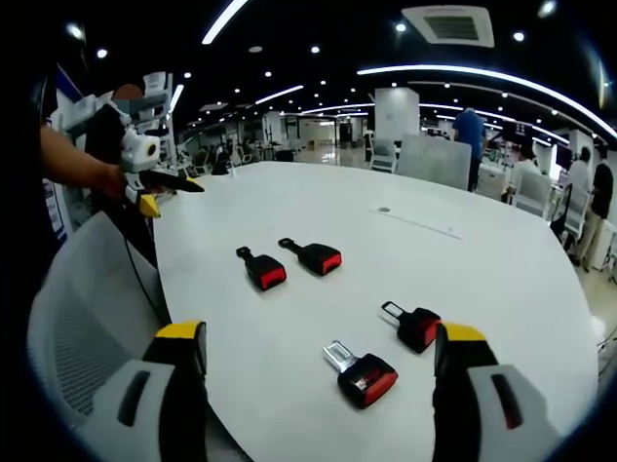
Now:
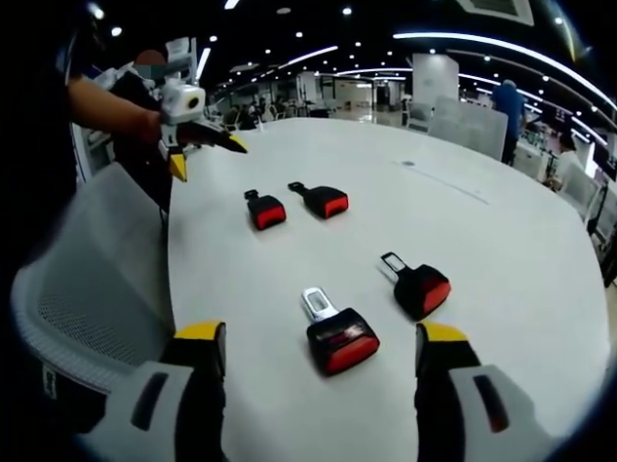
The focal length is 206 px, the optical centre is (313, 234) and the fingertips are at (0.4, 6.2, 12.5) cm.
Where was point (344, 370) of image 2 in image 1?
[374, 402]
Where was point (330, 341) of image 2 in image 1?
[362, 382]
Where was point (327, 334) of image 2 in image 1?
[356, 377]
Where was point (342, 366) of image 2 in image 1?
[373, 399]
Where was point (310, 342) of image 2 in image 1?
[341, 386]
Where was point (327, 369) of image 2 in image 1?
[361, 404]
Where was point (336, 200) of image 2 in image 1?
[332, 258]
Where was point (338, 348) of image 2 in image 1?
[368, 386]
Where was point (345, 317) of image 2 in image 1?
[367, 361]
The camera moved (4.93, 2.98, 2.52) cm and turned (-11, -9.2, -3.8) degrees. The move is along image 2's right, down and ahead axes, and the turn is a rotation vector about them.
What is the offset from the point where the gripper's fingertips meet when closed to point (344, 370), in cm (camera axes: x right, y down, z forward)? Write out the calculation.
Match in image 1: (374, 402)
Lens distortion: too large to triangulate
Estimated depth ≈ 14.0 cm
Right of the camera ≈ 2.6 cm
Down from the camera ≈ 11.1 cm
Offset = (right, down, depth) − fingertips = (2.6, 11.1, 14.0) − (0.4, 6.2, 12.5) = (2.2, 4.9, 1.5) cm
Between the fingers? no
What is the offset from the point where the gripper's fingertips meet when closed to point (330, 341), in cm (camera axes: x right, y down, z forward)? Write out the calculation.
Match in image 1: (362, 382)
Lens distortion: too large to triangulate
Estimated depth ≈ 13.9 cm
Right of the camera ≈ 1.3 cm
Down from the camera ≈ 8.0 cm
Offset = (right, down, depth) − fingertips = (1.3, 8.0, 13.9) − (0.4, 6.2, 12.5) = (0.9, 1.8, 1.4) cm
Between the fingers? maybe
